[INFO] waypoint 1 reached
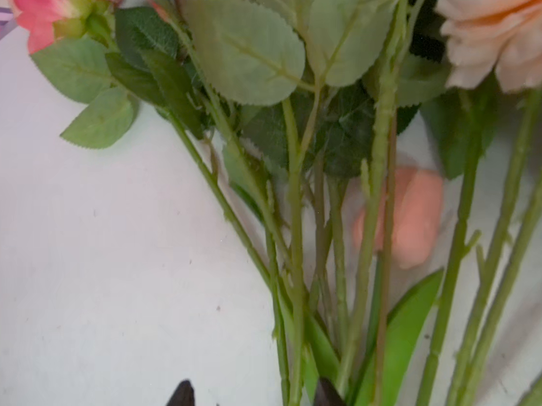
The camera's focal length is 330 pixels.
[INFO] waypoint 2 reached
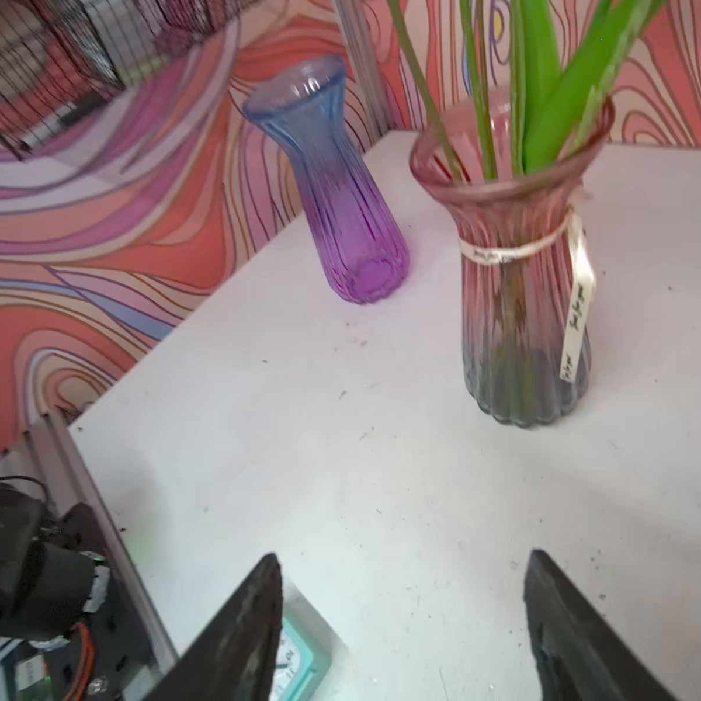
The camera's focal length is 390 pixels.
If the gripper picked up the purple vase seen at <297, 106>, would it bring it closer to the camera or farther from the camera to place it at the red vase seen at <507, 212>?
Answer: Closer
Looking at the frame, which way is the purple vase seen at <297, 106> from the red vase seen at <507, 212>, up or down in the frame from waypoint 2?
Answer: Up
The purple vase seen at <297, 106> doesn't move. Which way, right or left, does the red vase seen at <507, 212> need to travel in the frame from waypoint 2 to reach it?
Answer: Left
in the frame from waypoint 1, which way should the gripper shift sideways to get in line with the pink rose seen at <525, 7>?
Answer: Right
